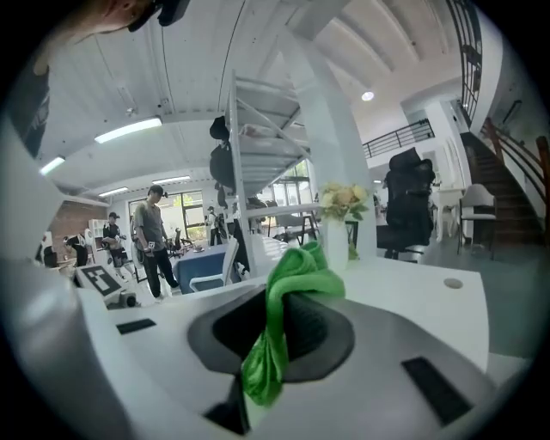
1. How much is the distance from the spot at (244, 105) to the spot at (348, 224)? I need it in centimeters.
86
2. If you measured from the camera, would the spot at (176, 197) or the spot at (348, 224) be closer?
spot at (348, 224)
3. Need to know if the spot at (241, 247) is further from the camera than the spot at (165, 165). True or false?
False.
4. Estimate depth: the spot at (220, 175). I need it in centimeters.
60
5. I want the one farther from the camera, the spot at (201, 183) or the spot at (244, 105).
spot at (201, 183)
